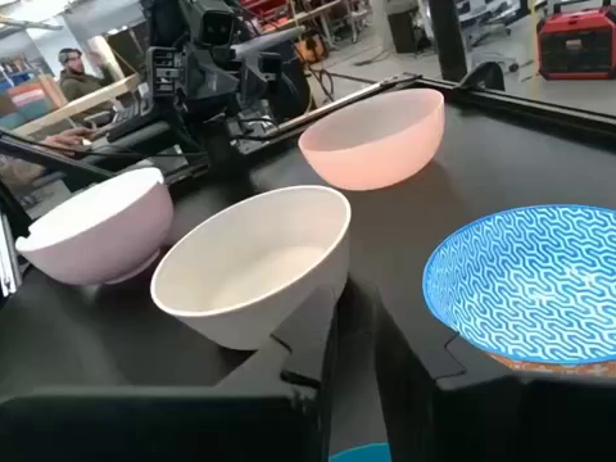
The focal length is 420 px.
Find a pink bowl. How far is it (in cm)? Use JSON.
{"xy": [370, 145], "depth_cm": 44.3}
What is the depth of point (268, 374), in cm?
6.0
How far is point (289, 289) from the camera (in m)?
0.262
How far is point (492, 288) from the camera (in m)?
0.237
